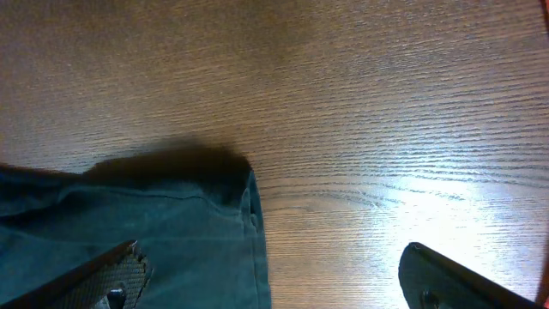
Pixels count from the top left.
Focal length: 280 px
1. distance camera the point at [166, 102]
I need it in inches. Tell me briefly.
The point at [166, 102] sits 6.9in from the camera.
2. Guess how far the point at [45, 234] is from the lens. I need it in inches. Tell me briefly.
From where the picture was taken, the point at [45, 234] is about 9.4in away.
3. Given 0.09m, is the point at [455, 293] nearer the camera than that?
Yes.
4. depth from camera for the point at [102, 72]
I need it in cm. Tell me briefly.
From the lens, the point at [102, 72] is about 17.2cm away.
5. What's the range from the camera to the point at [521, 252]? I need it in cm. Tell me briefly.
Looking through the camera, the point at [521, 252] is about 18.5cm away.
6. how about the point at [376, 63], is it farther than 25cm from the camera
No.
